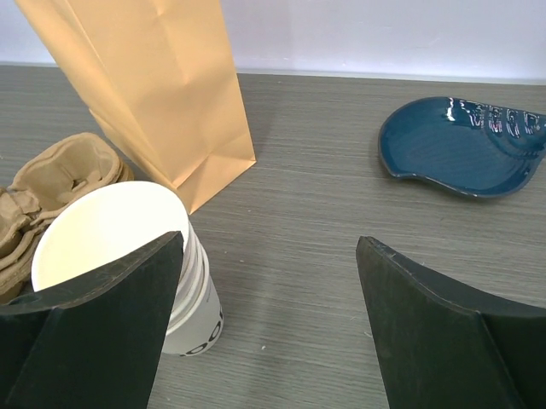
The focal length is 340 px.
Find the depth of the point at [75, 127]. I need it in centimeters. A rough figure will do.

~51 centimeters

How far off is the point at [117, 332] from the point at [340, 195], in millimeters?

~329 millimeters

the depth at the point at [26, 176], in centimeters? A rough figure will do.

~36 centimeters

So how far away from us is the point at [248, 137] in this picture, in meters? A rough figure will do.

~0.40 meters

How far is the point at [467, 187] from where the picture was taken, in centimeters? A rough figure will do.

~37 centimeters

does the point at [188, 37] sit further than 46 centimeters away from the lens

nope

